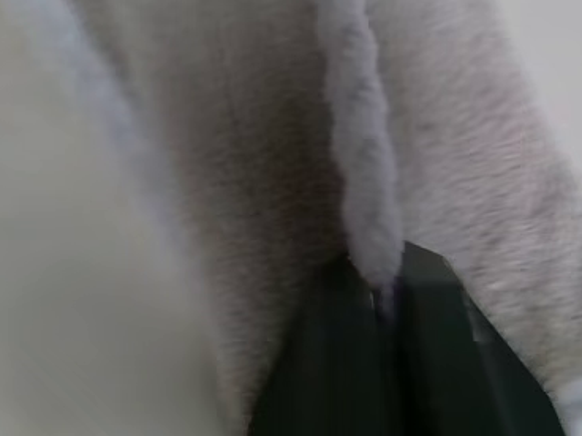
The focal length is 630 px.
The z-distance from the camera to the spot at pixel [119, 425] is 0.100 m.
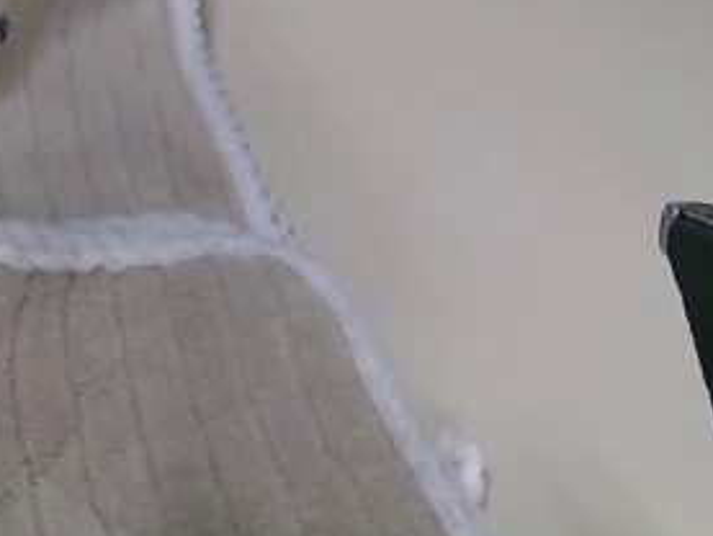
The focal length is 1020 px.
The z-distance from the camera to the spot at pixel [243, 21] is 0.380 m.
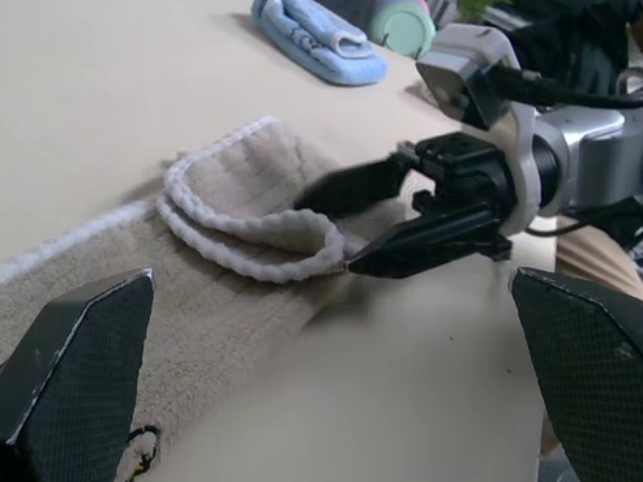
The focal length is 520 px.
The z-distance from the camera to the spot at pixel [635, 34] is 1.191 m.
